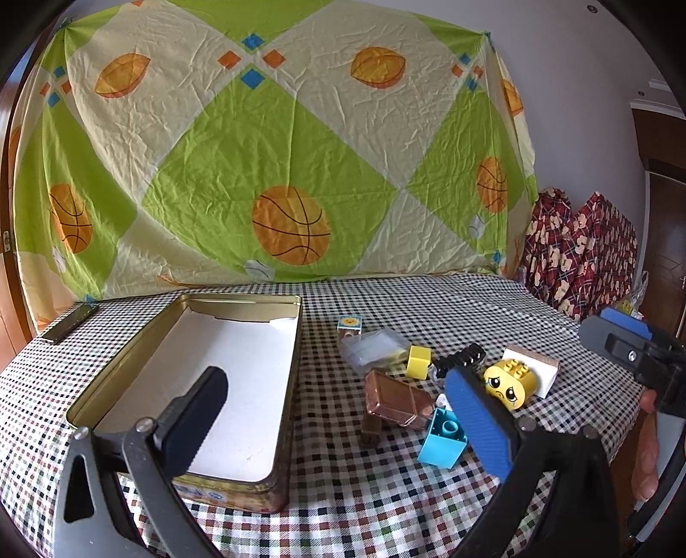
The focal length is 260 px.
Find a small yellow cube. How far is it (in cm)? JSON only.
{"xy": [418, 361], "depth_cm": 27.6}
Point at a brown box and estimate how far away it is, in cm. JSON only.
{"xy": [398, 398], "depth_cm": 20.6}
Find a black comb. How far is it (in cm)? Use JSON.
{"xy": [460, 356], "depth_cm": 25.6}
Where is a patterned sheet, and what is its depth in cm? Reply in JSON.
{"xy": [273, 141], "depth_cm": 42.2}
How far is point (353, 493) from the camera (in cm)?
15.4
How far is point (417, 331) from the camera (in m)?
0.389
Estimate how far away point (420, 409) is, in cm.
20.5
